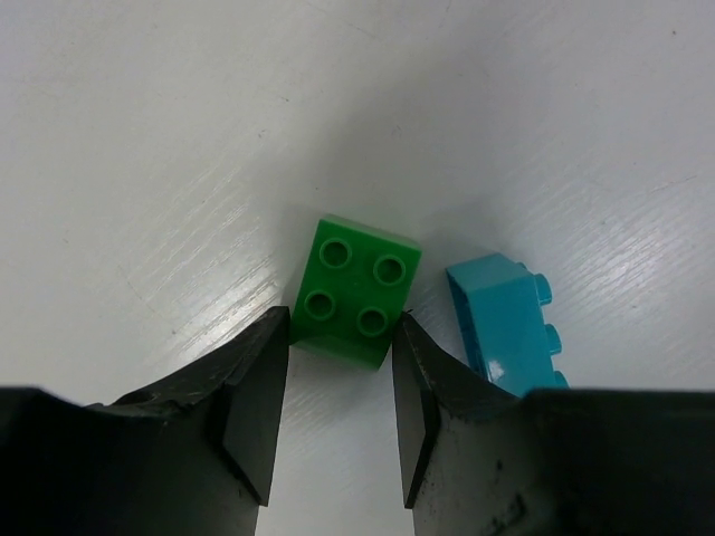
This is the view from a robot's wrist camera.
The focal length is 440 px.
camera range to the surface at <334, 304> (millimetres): 132
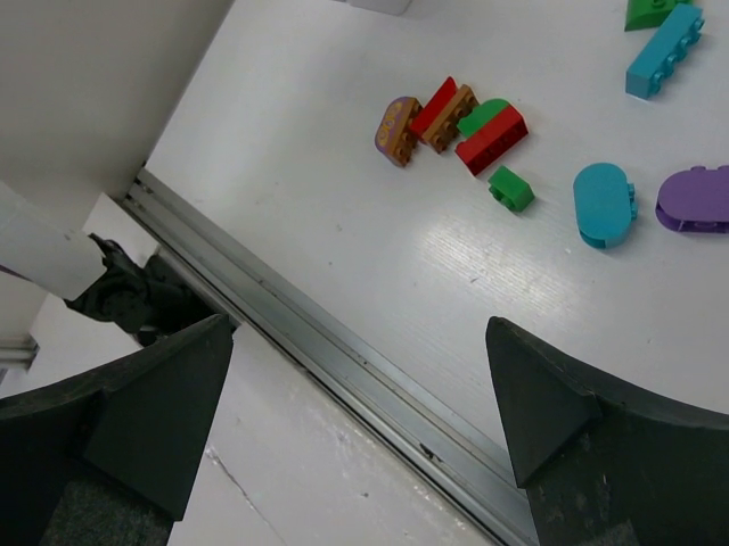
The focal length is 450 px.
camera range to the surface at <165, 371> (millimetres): 105
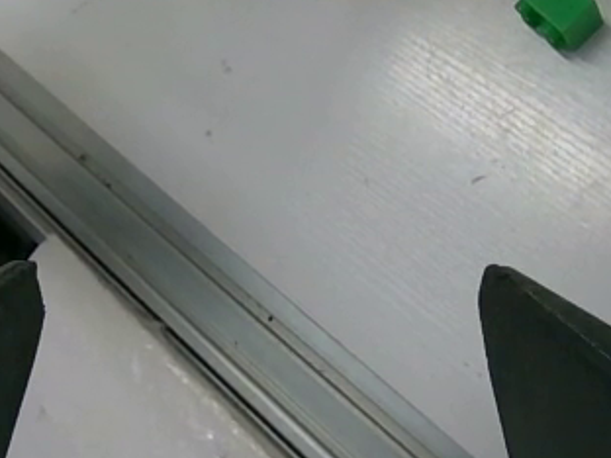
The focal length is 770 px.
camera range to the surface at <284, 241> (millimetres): 422
